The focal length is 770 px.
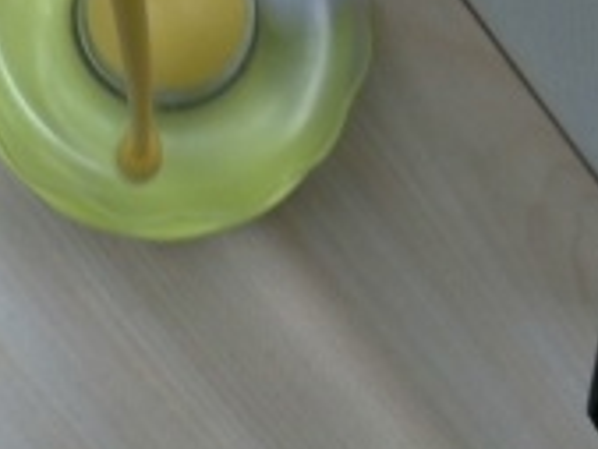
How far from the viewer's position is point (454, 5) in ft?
0.732

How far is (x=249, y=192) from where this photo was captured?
0.169 m

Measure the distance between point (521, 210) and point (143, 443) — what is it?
12.2 centimetres

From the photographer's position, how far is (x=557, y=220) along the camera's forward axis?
0.746 ft

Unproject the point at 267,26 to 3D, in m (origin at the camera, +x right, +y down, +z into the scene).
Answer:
(-0.007, -0.042, 0.165)

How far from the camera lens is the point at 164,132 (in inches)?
6.38

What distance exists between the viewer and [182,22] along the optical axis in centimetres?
15.7

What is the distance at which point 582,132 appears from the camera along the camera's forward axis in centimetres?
21.9

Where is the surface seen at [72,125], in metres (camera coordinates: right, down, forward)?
(-0.047, -0.021, 0.156)

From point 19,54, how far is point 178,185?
4.3 centimetres

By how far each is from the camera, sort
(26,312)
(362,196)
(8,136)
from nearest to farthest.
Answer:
(8,136) → (26,312) → (362,196)

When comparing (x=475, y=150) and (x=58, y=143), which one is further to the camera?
(x=475, y=150)

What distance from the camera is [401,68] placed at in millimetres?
219

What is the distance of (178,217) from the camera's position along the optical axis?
0.166 m

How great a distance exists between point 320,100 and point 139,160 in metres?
0.041

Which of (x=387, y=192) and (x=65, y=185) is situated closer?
(x=65, y=185)

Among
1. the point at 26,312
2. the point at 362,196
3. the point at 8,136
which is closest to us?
the point at 8,136

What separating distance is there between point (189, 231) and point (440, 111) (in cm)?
8.7

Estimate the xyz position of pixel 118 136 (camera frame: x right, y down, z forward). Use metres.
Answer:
(-0.038, -0.019, 0.158)

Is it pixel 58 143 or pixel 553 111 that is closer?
pixel 58 143

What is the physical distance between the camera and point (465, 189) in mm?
222
